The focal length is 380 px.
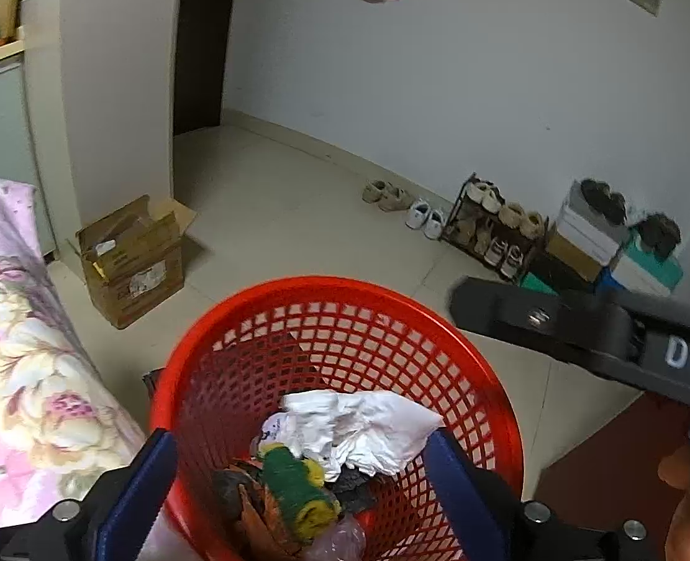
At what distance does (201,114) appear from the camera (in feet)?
6.708

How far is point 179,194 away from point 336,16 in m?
1.167

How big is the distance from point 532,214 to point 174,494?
1.697m

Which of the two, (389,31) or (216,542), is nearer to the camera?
(216,542)

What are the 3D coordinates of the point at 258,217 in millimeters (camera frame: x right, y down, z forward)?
(-337, -253, 1475)

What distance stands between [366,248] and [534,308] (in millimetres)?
1388

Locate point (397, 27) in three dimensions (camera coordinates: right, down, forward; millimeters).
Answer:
(275, -1179, 1485)

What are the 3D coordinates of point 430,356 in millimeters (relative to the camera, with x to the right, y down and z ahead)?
(61, 52, 261)

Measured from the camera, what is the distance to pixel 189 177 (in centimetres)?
160.8

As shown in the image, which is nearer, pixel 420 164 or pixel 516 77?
pixel 516 77

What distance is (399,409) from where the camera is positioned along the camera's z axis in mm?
257

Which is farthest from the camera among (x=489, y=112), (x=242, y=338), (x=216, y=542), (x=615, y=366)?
(x=489, y=112)

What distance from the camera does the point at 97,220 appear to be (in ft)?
2.849

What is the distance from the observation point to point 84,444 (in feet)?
0.390

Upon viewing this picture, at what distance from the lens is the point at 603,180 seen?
135.0cm

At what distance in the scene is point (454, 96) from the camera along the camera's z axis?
1.547 meters

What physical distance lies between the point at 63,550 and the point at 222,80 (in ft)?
8.061

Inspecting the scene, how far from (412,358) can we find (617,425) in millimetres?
746

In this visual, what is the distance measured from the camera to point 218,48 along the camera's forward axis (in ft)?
6.086

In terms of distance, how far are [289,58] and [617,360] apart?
7.124 ft

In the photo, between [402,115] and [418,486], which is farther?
[402,115]

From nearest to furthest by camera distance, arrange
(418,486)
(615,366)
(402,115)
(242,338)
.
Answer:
(615,366) < (242,338) < (418,486) < (402,115)

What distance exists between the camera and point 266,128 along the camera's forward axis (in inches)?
83.29
